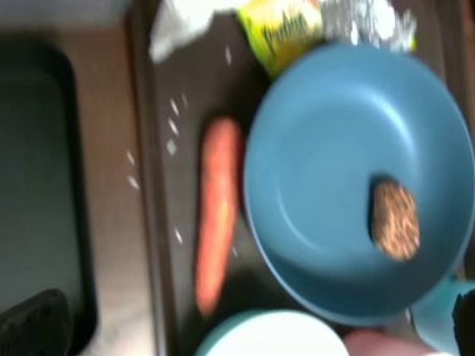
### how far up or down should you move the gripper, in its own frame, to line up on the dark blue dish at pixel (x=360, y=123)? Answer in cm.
In the end effector's frame, the vertical correction needed to align with the dark blue dish at pixel (x=360, y=123) is 4.6 cm down.

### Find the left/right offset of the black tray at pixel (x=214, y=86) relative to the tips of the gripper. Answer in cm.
Should be 3.8 cm to the left.

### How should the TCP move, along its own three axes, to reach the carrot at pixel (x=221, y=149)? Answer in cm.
The fingertips will meet the carrot at pixel (x=221, y=149) after a gripper-frame move of 3.0 cm to the left, 4.0 cm down and 18.6 cm forward.

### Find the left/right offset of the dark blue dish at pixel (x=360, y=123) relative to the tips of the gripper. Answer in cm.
Should be 8.1 cm to the right.

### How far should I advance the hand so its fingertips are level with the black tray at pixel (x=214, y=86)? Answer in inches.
The black tray at pixel (x=214, y=86) is 9.0 in ahead.

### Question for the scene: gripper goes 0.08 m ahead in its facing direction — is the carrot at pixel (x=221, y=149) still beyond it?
yes

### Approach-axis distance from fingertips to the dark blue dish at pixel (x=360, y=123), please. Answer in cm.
Something like 25.7 cm.

